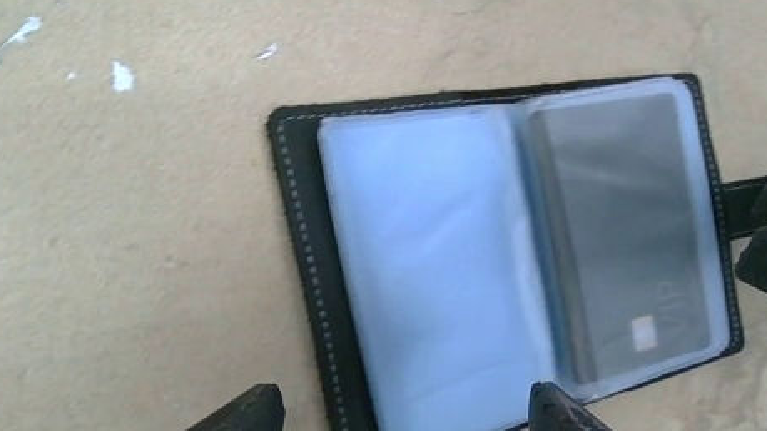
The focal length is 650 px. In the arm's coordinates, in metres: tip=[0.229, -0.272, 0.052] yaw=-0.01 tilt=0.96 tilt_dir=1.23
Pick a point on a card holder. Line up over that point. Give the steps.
Card holder: at (503, 241)
Spot straight below the gripper: (361, 387)
Offset right in the picture: about 0.044 m
Offset up in the picture: about 0.041 m
Picture right, in the arm's axes = (cos(yaw), sin(yaw)) = (cos(-0.01), sin(-0.01)) = (1.000, -0.010)
Picture up, in the arm's axes = (-sin(yaw), cos(yaw)) = (0.010, 1.000)
Move = offset right * picture right + offset up * picture up = 0.044 * (1.000, -0.010) + 0.041 * (0.010, 1.000) = (0.044, 0.041) m
New position = tip + move = (0.229, -0.272) + (0.044, 0.041) = (0.273, -0.231) m
Distance to move = sqrt(0.044^2 + 0.041^2) = 0.060 m
Lined up before moving (within 0.02 m)? 0.060 >= 0.02, so no
